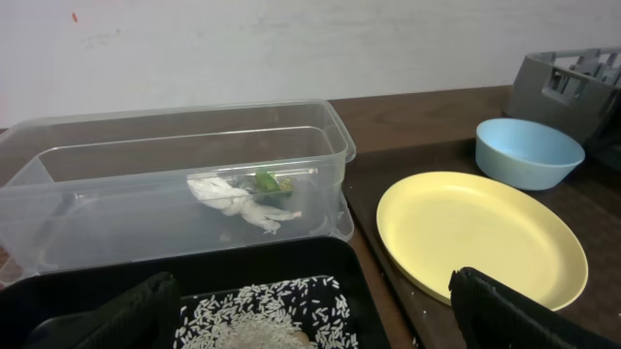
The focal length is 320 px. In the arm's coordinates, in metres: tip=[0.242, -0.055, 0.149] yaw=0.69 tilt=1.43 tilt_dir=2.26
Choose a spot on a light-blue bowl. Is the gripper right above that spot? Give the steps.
Light-blue bowl: at (516, 160)
Going straight down, the gripper lands: below the picture
Gap right in the picture ≈ 0.239 m
Gap up in the picture ≈ 0.252 m
Picture right, in the arm's axes = (cos(yaw), sin(yaw)) = (cos(0.69), sin(0.69)) = (0.771, 0.637)
Picture up, in the arm's axes = (-sin(yaw), cos(yaw)) = (-0.637, 0.771)
Move = gap right × picture right + gap up × picture up = 0.239 × (0.771, 0.637) + 0.252 × (-0.637, 0.771) = (0.024, 0.347) m
Goal = tip + move = (0.242, -0.055) + (0.024, 0.347) = (0.266, 0.292) m
Length of the move = √(0.024² + 0.347²) = 0.348 m
Lined up (within 0.02 m)? 0.348 ≥ 0.02, so no
